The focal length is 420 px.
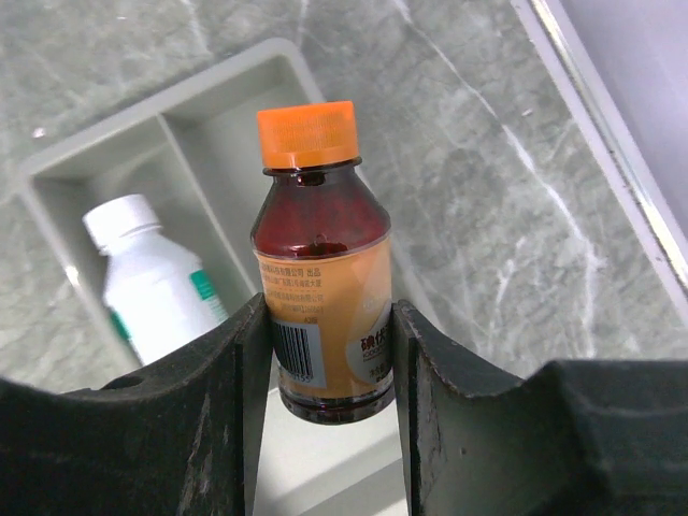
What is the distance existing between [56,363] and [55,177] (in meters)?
0.101

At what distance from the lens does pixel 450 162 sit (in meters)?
0.242

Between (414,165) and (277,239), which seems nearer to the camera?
(277,239)

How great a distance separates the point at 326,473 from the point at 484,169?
0.643ft

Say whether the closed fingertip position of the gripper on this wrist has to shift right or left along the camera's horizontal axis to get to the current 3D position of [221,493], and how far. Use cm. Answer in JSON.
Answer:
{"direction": "left", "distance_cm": 2.4}

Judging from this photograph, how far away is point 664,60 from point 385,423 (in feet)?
0.864

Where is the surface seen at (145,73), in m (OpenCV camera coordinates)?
(-0.112, -0.098, 0.226)

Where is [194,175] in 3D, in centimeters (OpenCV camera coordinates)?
(-7.9, -4.0, 21.2)

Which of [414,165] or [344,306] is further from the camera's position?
[414,165]

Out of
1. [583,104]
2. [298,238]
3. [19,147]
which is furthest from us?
[583,104]

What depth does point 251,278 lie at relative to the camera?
9.15 inches

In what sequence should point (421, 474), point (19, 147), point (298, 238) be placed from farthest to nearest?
point (19, 147) → point (298, 238) → point (421, 474)

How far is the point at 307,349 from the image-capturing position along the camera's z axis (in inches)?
5.04

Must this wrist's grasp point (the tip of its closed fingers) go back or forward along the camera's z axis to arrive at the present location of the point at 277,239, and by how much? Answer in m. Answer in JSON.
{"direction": "back", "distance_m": 0.032}

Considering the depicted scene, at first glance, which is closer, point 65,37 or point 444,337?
point 444,337

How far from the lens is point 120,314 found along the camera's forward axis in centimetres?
18.9

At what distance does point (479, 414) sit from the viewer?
5.1 cm

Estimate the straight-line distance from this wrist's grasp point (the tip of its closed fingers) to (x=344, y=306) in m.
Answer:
0.027

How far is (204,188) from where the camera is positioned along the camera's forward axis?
8.73 inches

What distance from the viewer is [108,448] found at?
5.1 cm

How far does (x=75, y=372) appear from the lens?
8.94 inches

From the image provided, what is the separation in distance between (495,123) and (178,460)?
0.772ft

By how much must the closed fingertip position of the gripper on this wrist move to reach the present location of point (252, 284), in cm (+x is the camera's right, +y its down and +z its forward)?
(-5.1, -0.1, 7.9)

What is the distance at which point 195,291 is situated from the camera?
196 mm

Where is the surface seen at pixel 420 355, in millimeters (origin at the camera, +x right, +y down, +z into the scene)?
(15, 22, 93)

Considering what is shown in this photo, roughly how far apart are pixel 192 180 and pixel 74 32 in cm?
10.7

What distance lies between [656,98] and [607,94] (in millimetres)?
30
